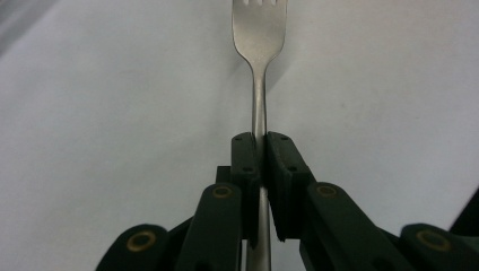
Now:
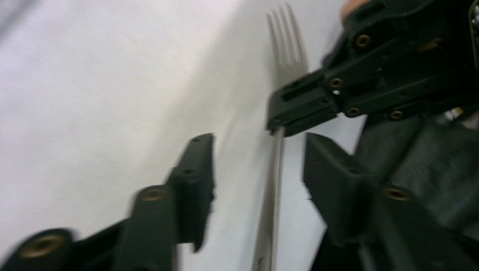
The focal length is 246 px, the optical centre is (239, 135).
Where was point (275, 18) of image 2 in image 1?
out of view
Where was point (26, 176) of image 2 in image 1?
[181, 0]
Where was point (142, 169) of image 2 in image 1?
[297, 22]
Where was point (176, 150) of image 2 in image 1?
[337, 11]
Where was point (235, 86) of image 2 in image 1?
out of view
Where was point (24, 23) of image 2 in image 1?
out of view
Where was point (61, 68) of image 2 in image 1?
out of view
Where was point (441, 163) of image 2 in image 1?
out of view
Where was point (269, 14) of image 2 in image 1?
out of view
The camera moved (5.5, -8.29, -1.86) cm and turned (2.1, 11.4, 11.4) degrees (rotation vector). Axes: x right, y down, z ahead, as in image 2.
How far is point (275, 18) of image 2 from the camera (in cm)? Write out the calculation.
Match in image 1: out of view, so can't triangulate
Depth ≈ 20.2 cm
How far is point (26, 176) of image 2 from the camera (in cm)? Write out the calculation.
Match in image 1: (181, 0)
Lens distortion: small
Without the rotation = (181, 0) rotated by (-2.1, -11.4, -11.4) degrees = (101, 21)
Parallax in y = 21 − 176 = -155 px
Pixels from centre = 21 − 135 = -114 px
Depth = (focal length × move down − pixels from centre × move ahead) ÷ parallax = (246 × (-8.29) − (-114) × (-1.86)) ÷ (-155) = (-2039.34 − 212.04) ÷ (-155) = -2251.38 ÷ (-155) = 14.5 cm
